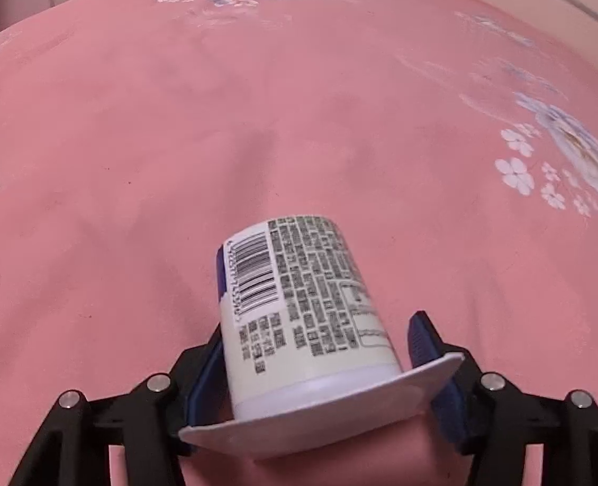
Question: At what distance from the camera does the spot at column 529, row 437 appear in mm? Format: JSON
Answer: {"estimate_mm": 56}

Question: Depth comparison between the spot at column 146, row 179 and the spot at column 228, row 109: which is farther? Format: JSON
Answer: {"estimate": "spot at column 228, row 109"}

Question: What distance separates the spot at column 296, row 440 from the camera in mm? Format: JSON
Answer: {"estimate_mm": 75}

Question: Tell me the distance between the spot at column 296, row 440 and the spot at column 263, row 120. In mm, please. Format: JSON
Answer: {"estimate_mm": 180}

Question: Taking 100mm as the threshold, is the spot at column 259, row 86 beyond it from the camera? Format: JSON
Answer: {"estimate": true}

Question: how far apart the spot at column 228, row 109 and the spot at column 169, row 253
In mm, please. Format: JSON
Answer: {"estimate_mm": 116}

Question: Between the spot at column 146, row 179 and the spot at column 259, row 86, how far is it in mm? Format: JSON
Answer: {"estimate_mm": 120}

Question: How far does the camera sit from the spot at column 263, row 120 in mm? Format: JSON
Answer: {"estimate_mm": 198}

